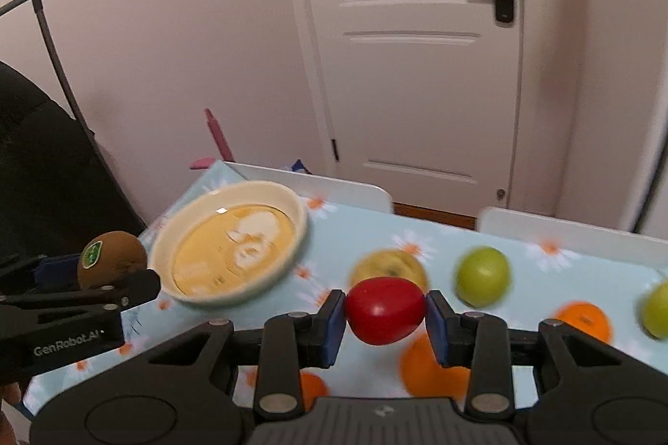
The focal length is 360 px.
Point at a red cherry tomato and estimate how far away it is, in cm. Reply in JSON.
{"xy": [384, 309], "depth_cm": 12.5}
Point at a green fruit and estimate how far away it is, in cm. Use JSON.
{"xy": [484, 270], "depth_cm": 29.8}
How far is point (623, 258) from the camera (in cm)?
32.6
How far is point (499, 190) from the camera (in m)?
1.37
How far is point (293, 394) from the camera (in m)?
0.06
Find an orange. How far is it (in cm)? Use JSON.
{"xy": [583, 316], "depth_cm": 24.8}
